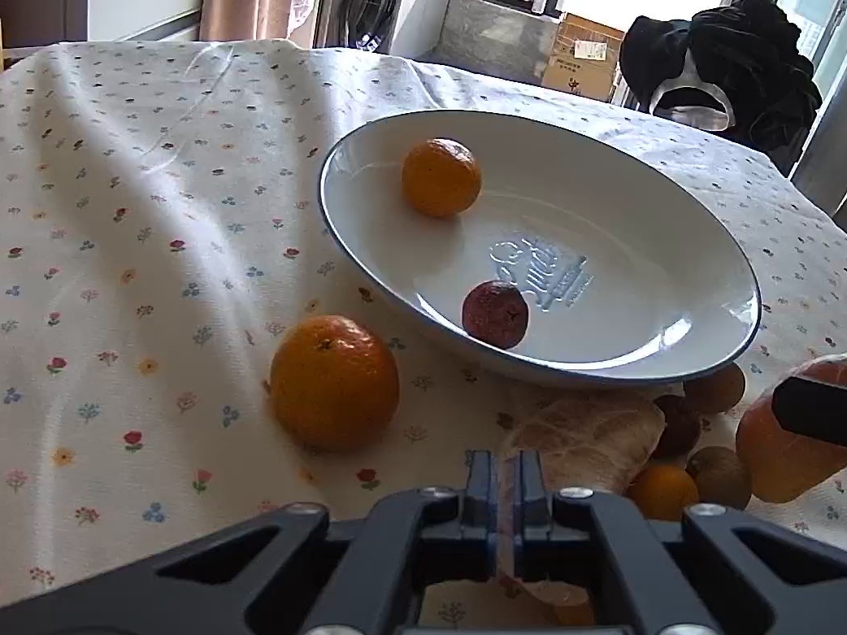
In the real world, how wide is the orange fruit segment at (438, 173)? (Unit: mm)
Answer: 39 mm
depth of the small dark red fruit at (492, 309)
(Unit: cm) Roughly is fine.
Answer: 23 cm
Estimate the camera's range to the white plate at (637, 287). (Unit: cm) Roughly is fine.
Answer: 31 cm
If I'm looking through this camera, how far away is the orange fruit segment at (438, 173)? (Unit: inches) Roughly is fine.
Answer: 11 in
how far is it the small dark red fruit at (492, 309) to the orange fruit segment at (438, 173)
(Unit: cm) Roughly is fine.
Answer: 9 cm
